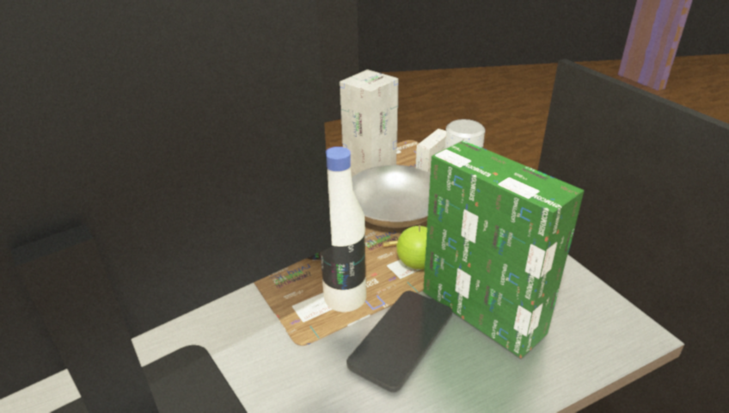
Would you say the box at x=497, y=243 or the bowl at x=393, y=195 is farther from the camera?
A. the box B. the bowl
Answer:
B. the bowl
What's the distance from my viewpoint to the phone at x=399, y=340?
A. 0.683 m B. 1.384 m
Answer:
A. 0.683 m
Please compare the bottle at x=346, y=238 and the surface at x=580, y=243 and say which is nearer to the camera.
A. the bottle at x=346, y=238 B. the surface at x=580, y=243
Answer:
A. the bottle at x=346, y=238
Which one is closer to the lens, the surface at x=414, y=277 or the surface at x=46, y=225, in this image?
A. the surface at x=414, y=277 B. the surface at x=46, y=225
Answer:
B. the surface at x=46, y=225
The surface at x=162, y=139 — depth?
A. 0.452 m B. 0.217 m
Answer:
A. 0.452 m
